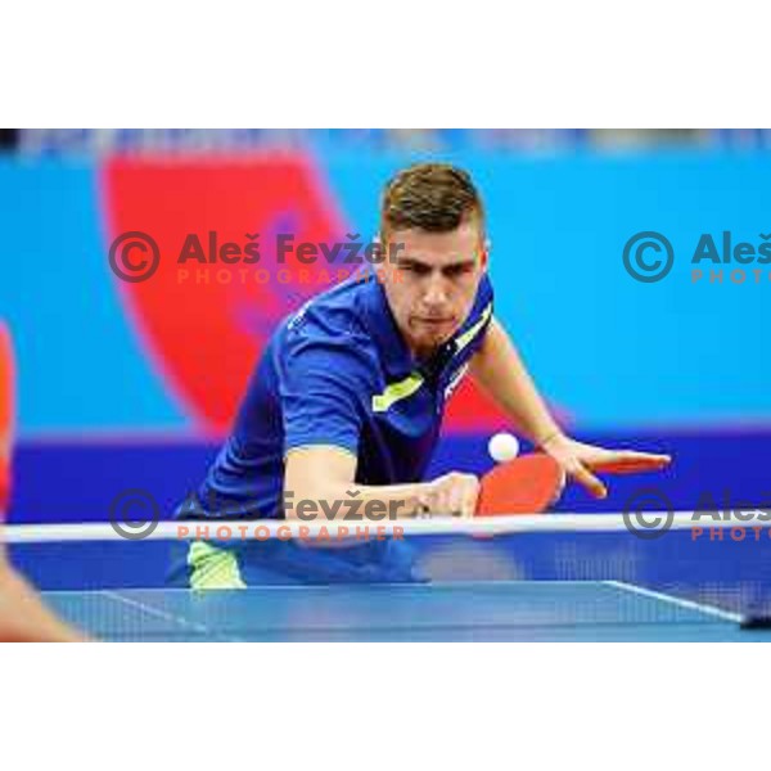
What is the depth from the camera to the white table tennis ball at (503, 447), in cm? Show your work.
Edges: (487, 447), (520, 447)
Actual size across the line of sight ≈ 9.6 cm
Apparent size = 520 - 487 = 33 px
Focal length ≈ 4580 px
Depth = focal length * actual size / apparent size = 4580 * 9.6 / 33 = 1332.4 cm
